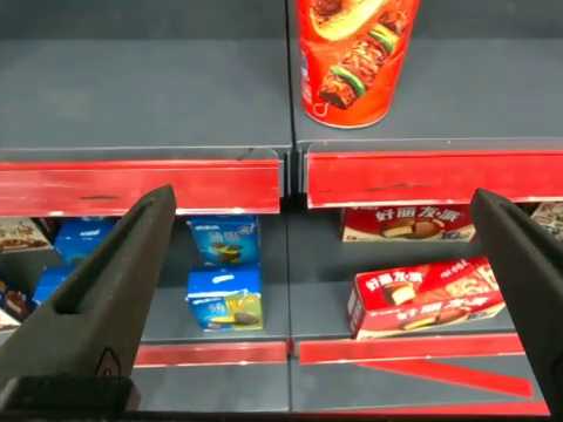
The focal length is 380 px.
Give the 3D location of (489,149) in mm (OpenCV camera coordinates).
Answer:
(145, -43, 259)

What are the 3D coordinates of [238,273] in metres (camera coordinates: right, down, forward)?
(-0.055, 0.081, 0.498)

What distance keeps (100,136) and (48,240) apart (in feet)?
1.560

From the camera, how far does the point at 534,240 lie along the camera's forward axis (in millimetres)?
96

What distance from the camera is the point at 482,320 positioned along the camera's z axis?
0.572 metres

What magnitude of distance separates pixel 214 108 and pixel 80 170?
0.101 m

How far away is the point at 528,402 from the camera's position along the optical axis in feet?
2.650

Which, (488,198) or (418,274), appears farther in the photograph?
(418,274)

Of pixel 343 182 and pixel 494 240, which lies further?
pixel 343 182

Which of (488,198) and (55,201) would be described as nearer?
(488,198)

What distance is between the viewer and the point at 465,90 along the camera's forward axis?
28.8 centimetres

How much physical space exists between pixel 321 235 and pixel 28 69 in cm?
47.7

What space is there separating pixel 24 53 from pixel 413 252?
58.1cm

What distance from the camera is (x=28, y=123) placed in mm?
283

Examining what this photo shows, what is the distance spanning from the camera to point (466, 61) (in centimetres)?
31.0

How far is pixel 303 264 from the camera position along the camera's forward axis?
2.114ft

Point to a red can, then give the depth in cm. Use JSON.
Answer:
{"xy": [353, 59], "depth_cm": 22.8}

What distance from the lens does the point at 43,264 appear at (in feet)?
2.126
